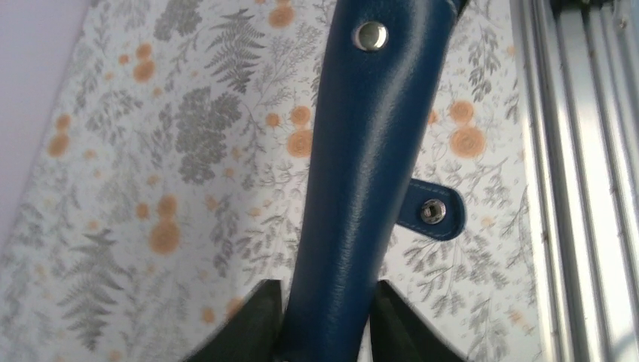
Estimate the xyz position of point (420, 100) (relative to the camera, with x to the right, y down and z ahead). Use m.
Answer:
(0.023, -0.018, 0.075)

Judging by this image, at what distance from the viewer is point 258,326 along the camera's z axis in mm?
65

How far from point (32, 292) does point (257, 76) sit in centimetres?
43.6

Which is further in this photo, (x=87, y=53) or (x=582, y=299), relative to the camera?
(x=87, y=53)

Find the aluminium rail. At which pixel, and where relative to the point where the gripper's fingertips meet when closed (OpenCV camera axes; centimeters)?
(573, 151), offset (27.5, -6.6, 25.9)

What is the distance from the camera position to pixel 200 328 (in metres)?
0.386

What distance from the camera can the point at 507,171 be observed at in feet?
1.196

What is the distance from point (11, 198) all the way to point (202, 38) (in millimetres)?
379

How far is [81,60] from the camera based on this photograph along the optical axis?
56.1 cm

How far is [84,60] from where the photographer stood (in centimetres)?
56.0

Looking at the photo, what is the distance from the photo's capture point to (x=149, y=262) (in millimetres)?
424

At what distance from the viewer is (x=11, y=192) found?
1.604ft

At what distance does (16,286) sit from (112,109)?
0.286 m

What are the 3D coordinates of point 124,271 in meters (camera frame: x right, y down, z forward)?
(-0.260, 0.120, 0.428)

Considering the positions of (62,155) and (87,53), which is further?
(87,53)

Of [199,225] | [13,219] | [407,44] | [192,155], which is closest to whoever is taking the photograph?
[407,44]

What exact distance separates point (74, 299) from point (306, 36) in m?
0.484

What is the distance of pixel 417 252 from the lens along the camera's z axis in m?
0.360
